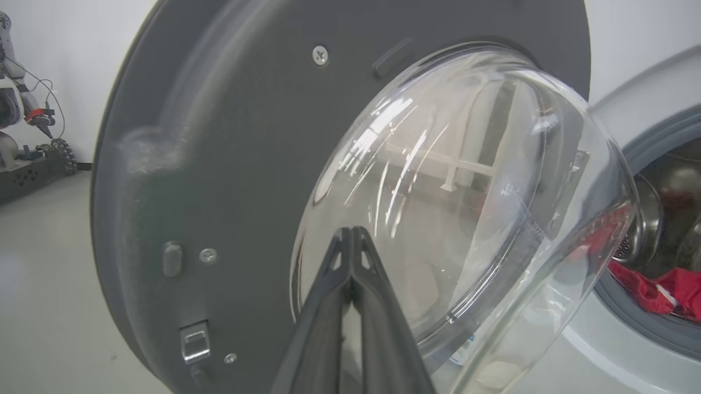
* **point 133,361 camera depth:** 50.5 cm
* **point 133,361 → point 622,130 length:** 88.0 cm
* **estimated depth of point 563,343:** 40.7 cm
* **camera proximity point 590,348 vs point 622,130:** point 622,130
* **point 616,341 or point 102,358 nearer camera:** point 616,341
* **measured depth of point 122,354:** 51.0 cm
